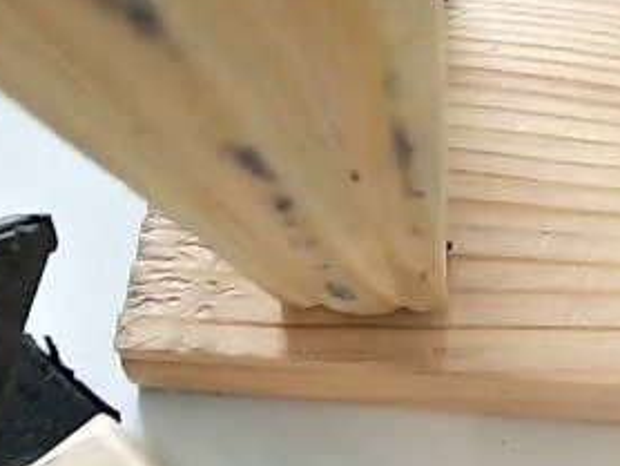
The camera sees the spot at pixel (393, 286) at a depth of 132 mm.
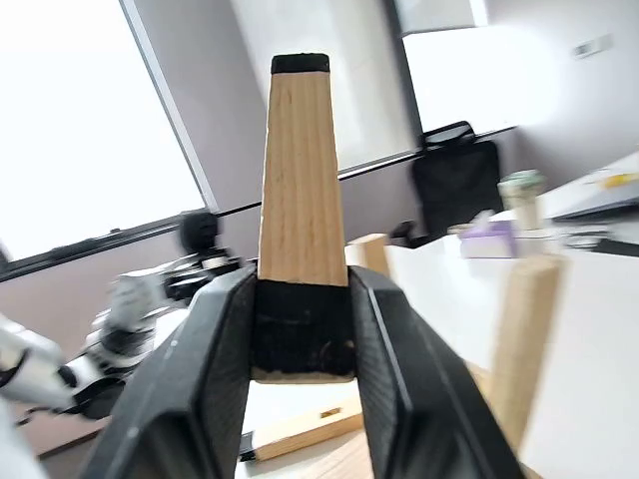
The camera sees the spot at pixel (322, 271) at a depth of 95 mm.
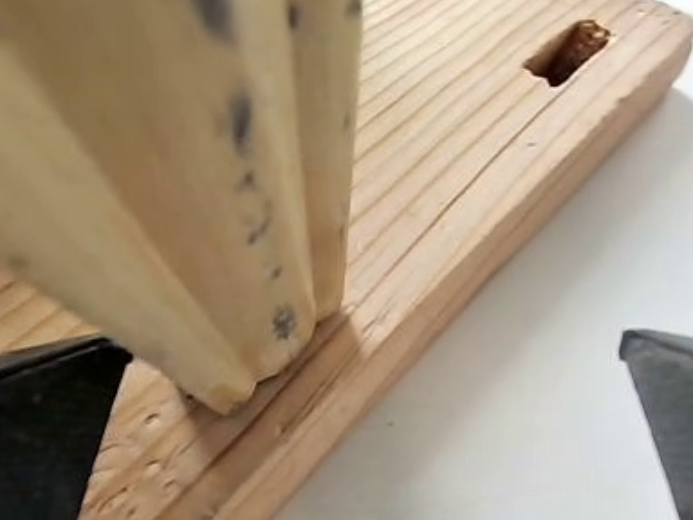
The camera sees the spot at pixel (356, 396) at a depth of 115 mm.
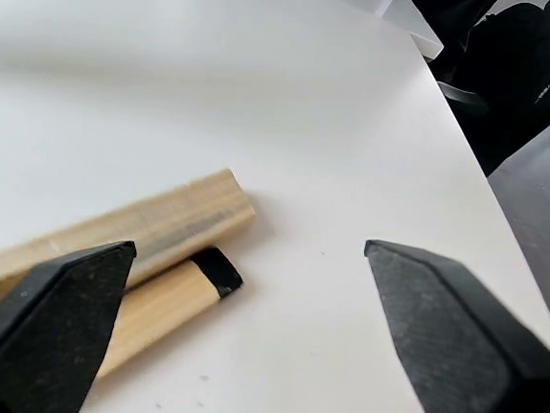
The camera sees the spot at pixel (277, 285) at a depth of 154 mm.
